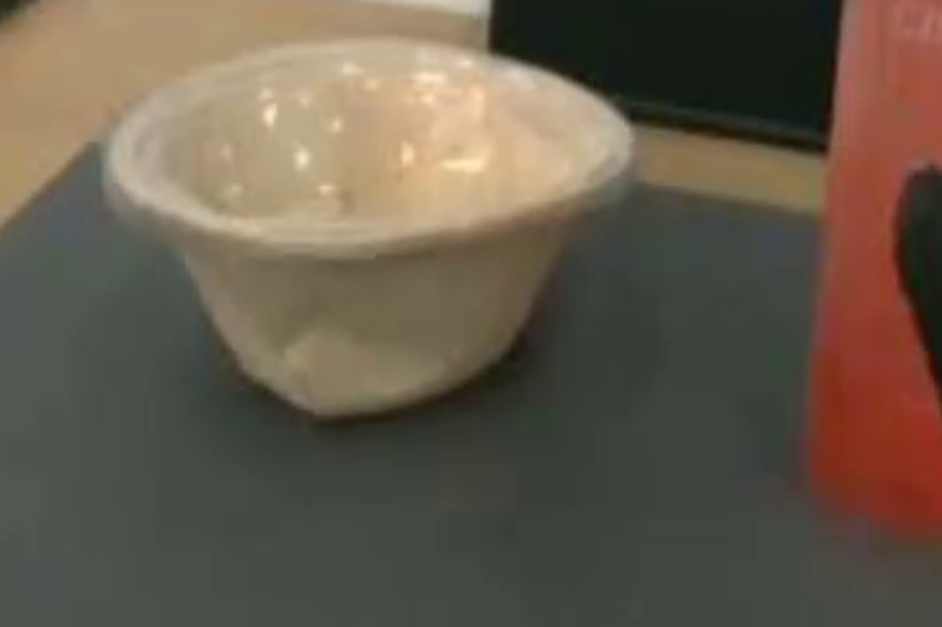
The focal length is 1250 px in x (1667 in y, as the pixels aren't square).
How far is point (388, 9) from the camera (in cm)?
87.3
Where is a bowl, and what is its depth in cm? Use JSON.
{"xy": [421, 267], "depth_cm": 39.9}
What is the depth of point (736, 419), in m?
0.453
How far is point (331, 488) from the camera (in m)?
0.404
